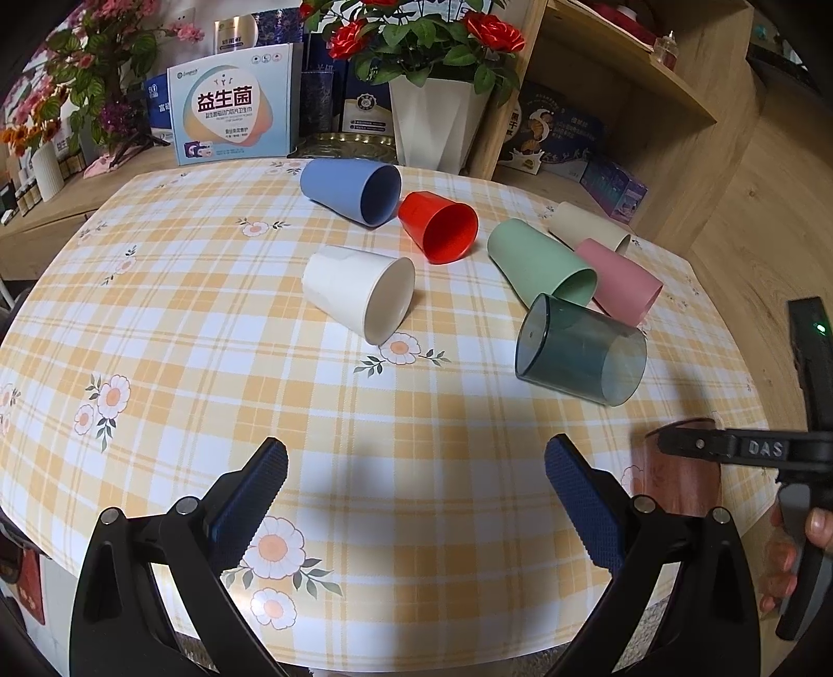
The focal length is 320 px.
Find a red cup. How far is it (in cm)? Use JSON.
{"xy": [440, 232], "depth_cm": 32.0}
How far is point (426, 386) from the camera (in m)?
0.224
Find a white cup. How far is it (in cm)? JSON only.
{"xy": [360, 292], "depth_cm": 19.5}
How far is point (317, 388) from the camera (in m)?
0.208
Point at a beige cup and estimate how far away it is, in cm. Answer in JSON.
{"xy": [589, 227], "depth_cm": 34.2}
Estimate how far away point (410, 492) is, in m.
0.177
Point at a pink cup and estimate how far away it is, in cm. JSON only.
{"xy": [620, 279], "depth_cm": 28.2}
